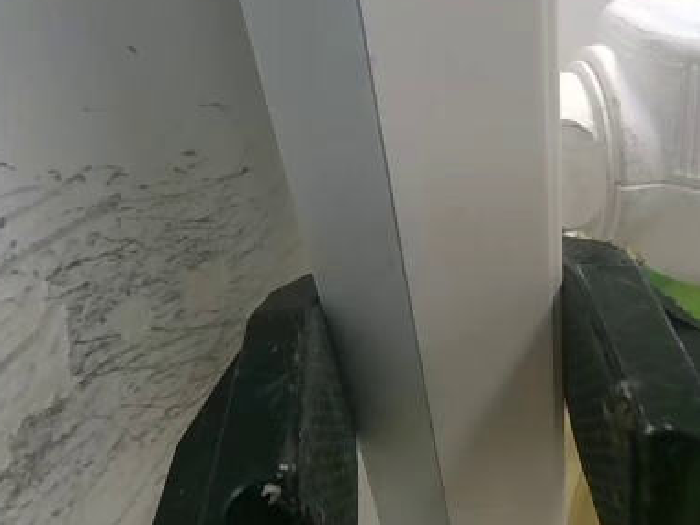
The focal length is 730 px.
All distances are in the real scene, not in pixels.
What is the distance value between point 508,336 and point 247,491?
0.033m

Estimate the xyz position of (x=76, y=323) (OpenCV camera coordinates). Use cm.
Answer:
(-4.5, 1.0, 12.2)

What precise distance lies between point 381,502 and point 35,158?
7.3cm

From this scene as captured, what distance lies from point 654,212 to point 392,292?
0.186 feet

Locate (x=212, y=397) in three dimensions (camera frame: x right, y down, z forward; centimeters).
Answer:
(-1.4, 1.4, 7.4)

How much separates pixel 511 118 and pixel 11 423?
0.294 feet

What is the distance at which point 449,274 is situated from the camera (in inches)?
2.97

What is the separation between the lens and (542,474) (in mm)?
91

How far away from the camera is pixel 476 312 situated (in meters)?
0.078

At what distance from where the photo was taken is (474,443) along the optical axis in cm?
8.7

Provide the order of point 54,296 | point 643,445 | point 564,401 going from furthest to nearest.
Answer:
point 54,296 > point 564,401 > point 643,445

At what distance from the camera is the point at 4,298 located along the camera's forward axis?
11.1 centimetres

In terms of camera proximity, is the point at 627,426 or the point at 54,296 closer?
the point at 627,426

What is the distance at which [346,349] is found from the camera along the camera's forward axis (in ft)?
0.279

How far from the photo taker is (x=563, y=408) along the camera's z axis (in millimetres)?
85

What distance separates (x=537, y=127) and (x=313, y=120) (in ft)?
0.073

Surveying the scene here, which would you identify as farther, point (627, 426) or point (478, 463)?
point (478, 463)

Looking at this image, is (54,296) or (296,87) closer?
(296,87)

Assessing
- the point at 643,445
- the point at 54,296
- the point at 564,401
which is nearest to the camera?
the point at 643,445

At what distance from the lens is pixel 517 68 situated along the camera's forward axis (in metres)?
0.067

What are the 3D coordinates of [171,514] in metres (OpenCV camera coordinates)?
(-0.016, 0.022, 0.064)

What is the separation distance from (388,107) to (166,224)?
7.6 centimetres

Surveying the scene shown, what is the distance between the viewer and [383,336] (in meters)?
0.081
